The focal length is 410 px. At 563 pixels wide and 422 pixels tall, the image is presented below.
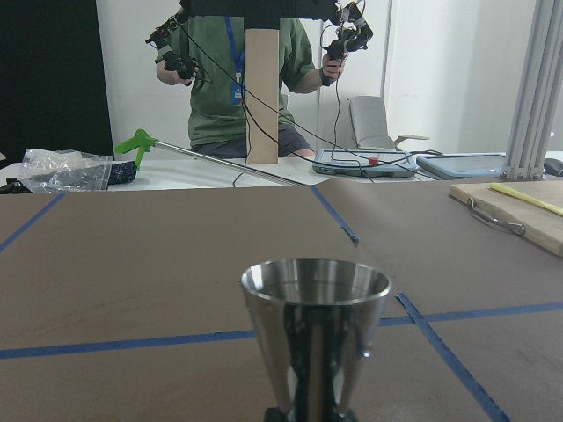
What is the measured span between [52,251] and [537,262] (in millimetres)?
528

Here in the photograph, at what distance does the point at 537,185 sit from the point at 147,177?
2.997ft

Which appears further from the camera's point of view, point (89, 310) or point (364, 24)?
point (364, 24)

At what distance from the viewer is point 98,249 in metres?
0.458

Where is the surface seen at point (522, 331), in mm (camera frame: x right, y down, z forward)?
(190, 94, 323)

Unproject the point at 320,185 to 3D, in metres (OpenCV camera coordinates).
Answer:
(0.066, -0.047, 0.697)

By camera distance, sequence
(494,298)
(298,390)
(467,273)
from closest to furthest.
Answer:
(298,390) < (494,298) < (467,273)

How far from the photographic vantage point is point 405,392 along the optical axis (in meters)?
0.262

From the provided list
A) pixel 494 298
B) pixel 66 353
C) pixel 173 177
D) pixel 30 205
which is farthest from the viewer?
pixel 173 177

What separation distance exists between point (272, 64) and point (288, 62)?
0.484 meters

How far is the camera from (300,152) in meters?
1.493

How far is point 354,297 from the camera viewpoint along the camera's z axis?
19.4cm

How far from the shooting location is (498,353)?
0.299m

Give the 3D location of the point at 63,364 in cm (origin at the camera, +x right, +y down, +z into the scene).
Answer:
(-15.1, 10.5, 28.2)

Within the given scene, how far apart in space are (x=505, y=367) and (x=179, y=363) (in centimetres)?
22.8

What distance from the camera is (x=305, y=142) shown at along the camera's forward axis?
1.560 metres

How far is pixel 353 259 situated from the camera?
43.9cm

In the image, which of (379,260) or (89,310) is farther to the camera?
(379,260)

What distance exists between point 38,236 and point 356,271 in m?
0.440

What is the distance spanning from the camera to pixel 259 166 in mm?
1264

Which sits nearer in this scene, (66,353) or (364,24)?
(66,353)

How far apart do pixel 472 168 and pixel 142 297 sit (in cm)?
104.3

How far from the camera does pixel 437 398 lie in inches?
10.13
